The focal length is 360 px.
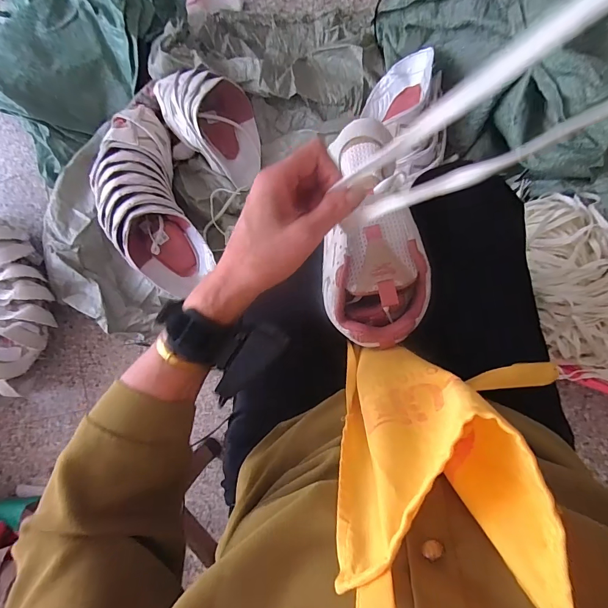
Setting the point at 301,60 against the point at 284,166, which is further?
the point at 301,60

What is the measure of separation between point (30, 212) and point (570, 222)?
3.362 feet

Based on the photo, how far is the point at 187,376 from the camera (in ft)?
0.870

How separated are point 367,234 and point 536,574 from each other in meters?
0.266

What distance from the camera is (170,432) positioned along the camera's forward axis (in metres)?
0.270

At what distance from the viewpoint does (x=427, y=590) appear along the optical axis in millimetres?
184

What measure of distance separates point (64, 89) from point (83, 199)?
0.702ft

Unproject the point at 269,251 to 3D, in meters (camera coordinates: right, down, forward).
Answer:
(-0.023, -0.035, 0.244)

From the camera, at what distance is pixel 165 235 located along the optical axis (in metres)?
0.675

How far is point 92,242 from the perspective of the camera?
0.705 metres

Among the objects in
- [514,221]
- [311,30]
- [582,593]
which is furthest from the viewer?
[311,30]

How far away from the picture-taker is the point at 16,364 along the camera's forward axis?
641 mm

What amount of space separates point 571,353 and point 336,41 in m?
0.711

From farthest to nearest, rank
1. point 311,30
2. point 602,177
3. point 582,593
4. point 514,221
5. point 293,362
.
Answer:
point 311,30 > point 602,177 > point 293,362 > point 514,221 > point 582,593

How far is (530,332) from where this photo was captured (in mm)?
386

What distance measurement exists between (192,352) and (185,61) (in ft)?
2.125

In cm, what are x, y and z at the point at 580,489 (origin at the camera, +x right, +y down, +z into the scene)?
(17.1, 11.5, 22.6)

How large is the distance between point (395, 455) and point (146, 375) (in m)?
0.166

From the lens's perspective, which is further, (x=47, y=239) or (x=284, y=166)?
(x=47, y=239)

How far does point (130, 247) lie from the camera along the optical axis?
25.49 inches

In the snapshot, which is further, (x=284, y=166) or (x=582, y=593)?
(x=284, y=166)

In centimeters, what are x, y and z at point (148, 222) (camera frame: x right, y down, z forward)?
(-28.8, -15.1, 67.5)

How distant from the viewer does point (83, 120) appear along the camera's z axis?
0.726 metres
